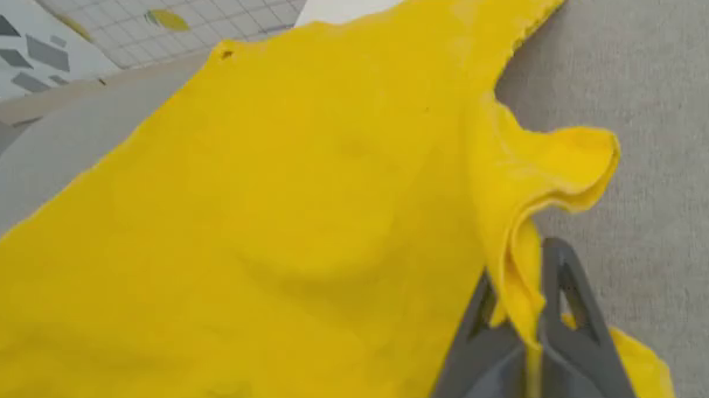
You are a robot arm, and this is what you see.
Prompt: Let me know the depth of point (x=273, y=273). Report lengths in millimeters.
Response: 272 mm from the camera.

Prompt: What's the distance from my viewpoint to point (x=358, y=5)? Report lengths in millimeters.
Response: Depth: 952 mm.

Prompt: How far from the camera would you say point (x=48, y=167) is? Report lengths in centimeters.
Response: It's 58 cm away.

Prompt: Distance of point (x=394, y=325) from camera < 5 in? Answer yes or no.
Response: no

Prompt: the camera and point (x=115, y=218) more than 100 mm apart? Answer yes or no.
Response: yes

